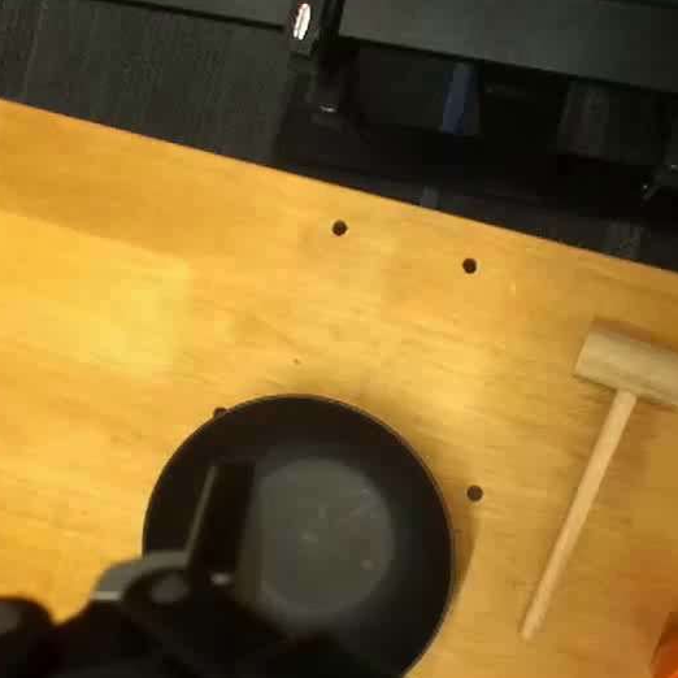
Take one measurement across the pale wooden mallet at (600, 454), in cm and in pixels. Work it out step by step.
Physical span ≈ 18.0 cm
Edges: (522, 634), (649, 343)
Span in pixels = √((649 − 522)² + (634 − 343)²) = 318 px
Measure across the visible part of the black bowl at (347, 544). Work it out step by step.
Physical span ≈ 17.2 cm
Edges: (183, 443), (451, 590)
Span in pixels = √((451 − 183)² + (590 − 443)²) = 306 px
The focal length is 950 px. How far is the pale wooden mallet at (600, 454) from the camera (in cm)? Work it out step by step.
Distance from the camera = focal length × physical span / span in pixels = 950 × 18.0 / 318 = 53.8 cm
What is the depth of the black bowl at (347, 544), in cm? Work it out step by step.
Distance from the camera = focal length × physical span / span in pixels = 950 × 17.2 / 306 = 53.4 cm
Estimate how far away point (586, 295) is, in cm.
54.0
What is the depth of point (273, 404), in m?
0.530
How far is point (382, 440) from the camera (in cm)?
52.2
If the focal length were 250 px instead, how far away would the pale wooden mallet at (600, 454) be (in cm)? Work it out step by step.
Distance from the camera = focal length × physical span / span in pixels = 250 × 18.0 / 318 = 14.2 cm
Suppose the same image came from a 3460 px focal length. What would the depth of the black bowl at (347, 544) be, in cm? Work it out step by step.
Distance from the camera = focal length × physical span / span in pixels = 3460 × 17.2 / 306 = 194.5 cm
